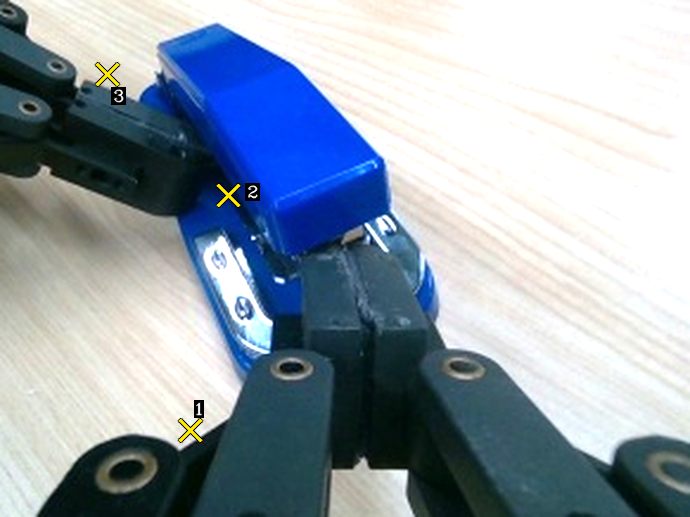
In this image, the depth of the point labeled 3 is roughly 215 mm.
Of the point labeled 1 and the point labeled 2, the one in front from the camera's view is the point labeled 1.
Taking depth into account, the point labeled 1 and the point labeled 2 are 65 mm apart.
